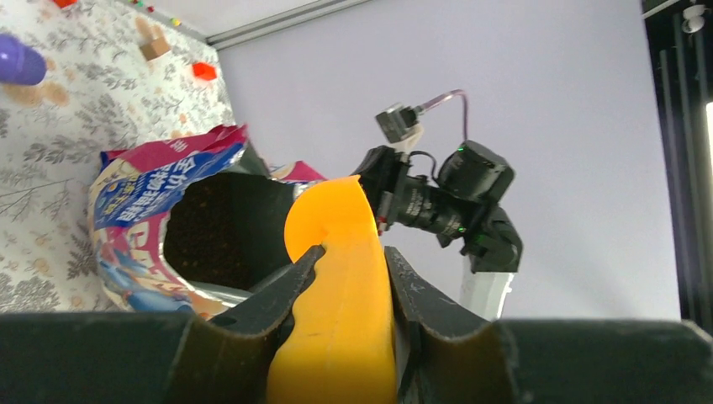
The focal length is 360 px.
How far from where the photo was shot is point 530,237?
85.9 cm

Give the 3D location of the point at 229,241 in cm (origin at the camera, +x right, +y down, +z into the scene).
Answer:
(-18.0, 4.9, 50.7)

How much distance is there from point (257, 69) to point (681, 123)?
8.244 ft

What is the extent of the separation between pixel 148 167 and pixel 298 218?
0.935 ft

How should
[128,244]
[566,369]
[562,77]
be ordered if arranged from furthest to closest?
[562,77]
[128,244]
[566,369]

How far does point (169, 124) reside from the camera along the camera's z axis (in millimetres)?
653

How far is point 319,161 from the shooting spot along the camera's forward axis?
36.35 inches

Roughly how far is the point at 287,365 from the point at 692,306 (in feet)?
10.004

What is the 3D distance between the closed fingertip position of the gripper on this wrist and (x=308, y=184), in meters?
0.250

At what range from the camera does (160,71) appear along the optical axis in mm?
660

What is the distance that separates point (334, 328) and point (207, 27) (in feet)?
3.091

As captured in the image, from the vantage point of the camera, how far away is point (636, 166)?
2.610 feet

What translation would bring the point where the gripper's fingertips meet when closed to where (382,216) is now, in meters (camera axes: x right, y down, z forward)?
(0.028, -0.007, 0.250)

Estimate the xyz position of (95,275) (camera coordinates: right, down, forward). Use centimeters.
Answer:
(-33.1, 8.8, 45.1)

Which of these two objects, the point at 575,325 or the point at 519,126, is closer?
the point at 575,325

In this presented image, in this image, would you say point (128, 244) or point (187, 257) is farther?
point (187, 257)

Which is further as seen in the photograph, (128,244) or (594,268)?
(594,268)

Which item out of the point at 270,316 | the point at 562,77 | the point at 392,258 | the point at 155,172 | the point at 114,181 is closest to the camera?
the point at 270,316

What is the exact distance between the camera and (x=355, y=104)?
0.888 meters

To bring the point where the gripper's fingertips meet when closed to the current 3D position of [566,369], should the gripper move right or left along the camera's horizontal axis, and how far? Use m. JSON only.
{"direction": "right", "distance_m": 0.020}

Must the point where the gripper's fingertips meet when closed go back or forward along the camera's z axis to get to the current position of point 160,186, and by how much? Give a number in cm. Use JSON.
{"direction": "forward", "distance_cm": 19.5}

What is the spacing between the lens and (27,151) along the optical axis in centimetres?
40.4

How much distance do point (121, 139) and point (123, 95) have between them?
0.078m

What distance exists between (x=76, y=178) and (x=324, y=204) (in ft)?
1.438

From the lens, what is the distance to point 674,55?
2170 mm

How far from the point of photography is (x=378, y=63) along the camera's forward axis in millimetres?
864

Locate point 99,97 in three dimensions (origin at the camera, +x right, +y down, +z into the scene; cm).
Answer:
(-37.3, -15.7, 51.5)
